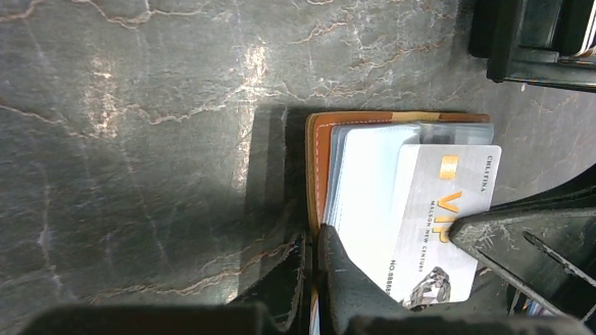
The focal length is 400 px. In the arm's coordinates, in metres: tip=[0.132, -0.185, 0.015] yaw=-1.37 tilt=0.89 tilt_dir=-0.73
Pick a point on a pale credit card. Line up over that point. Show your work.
Pale credit card: pixel (450, 187)
Going straight down, the gripper lands at: (293, 227)
Gap right in the image ≈ 0.075 m
Gap up in the image ≈ 0.003 m
Image right, in the arm's axes = (cos(yaw), sin(yaw)) = (cos(-1.37), sin(-1.37)) = (0.199, -0.980)
Image up, in the arm's axes = (-sin(yaw), cos(yaw)) = (0.980, 0.199)
Move = gap right · image right + gap up · image up = 0.075 · (0.199, -0.980) + 0.003 · (0.980, 0.199) = (0.018, -0.073) m
Goal = tip + move = (0.132, -0.185) + (0.018, -0.073) = (0.150, -0.258) m
Length of the move = √(0.018² + (-0.073)²) = 0.075 m
Lined up to begin with (within 0.02 m)? 0.075 ≥ 0.02, so no
